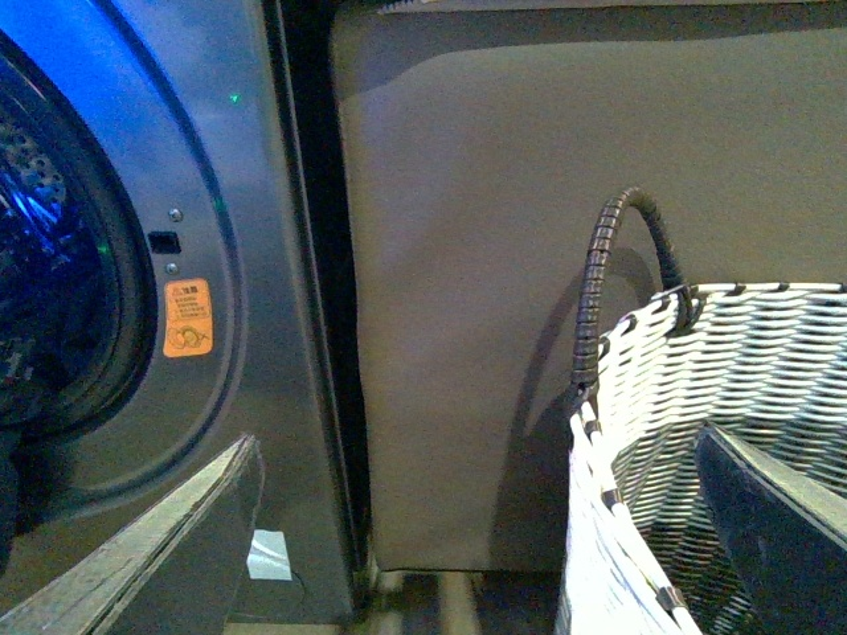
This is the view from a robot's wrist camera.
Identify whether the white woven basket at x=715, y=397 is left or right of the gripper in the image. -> right
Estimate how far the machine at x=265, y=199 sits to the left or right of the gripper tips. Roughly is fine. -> 11 cm to the left
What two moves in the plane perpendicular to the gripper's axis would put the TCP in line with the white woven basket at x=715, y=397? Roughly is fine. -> 21 cm to the right and 18 cm down
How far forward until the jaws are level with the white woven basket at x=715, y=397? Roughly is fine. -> 24 cm
